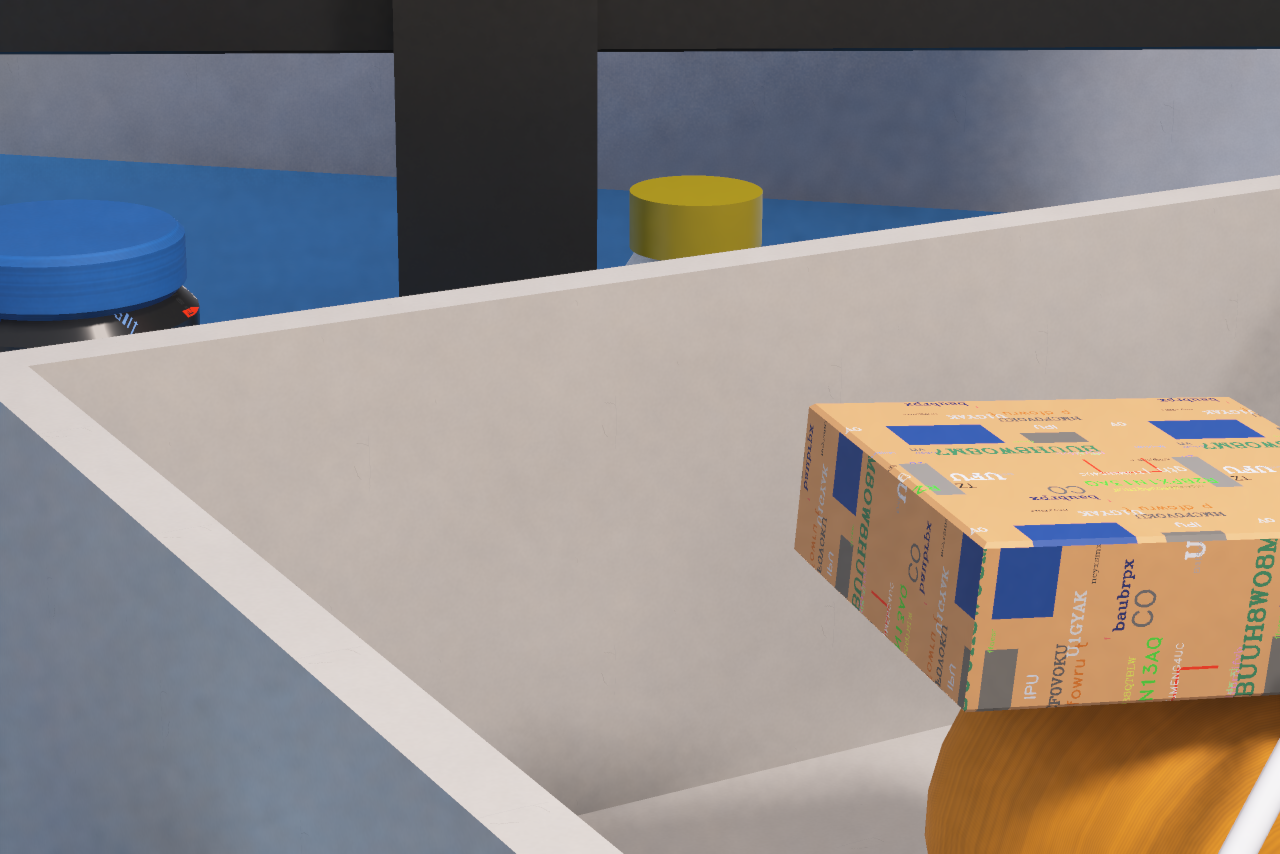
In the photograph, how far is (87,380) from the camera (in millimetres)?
512

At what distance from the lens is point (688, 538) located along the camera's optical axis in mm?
590

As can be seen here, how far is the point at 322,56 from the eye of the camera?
1.176m

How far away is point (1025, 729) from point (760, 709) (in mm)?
144

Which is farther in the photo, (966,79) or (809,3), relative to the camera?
(966,79)

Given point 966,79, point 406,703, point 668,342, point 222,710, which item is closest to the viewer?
point 406,703

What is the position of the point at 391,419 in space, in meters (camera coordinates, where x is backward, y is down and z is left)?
(-0.546, -0.001, 0.049)

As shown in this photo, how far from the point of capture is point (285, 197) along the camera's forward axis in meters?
1.148

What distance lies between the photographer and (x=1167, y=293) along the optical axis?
2.093 feet

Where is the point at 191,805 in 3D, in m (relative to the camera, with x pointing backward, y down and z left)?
(-0.425, 0.058, 0.069)

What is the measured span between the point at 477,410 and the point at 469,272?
218 millimetres

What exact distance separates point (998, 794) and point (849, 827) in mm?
121

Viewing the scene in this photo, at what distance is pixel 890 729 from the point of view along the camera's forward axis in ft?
2.075

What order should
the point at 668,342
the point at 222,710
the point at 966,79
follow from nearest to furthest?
the point at 222,710 → the point at 668,342 → the point at 966,79

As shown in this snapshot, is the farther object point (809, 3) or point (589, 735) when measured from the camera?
point (809, 3)

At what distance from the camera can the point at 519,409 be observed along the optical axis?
0.560 meters

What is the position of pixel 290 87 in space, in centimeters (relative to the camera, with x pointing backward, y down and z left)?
(-118.4, -14.5, 14.9)

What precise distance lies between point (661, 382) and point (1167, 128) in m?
0.579

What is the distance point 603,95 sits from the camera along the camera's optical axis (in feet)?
3.785

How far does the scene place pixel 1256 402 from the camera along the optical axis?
0.661 metres

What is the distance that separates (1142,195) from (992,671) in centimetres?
23.3

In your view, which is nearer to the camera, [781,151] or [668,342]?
[668,342]

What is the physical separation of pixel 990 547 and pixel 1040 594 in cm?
1.2
